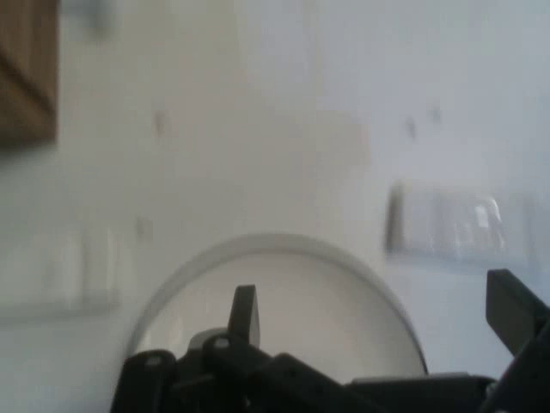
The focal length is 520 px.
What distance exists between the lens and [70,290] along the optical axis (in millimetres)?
343

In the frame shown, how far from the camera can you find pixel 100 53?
379 mm

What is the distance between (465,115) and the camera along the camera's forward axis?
37.9 centimetres

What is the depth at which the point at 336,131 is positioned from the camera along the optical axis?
1.225 feet

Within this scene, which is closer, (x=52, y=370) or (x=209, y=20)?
(x=52, y=370)

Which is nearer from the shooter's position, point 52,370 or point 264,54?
point 52,370

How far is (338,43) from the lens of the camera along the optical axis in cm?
38.8

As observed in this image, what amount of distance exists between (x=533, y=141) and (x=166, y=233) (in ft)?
0.881

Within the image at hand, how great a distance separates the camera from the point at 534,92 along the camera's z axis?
38.5 centimetres

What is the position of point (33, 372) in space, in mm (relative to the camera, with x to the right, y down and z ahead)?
(-153, 105, 332)

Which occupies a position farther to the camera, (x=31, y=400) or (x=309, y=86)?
(x=309, y=86)

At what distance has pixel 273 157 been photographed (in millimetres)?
368

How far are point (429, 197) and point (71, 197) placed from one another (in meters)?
0.246

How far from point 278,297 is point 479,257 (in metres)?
0.142

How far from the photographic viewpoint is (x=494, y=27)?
0.396m

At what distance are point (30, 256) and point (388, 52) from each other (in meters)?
0.289

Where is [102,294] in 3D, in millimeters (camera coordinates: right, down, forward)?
(-113, 58, 343)

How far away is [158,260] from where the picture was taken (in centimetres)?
35.0

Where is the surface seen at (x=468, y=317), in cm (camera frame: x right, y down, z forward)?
(12.9, 7.4, 35.0)

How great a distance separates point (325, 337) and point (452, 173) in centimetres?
14.7

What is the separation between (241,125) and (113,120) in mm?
91
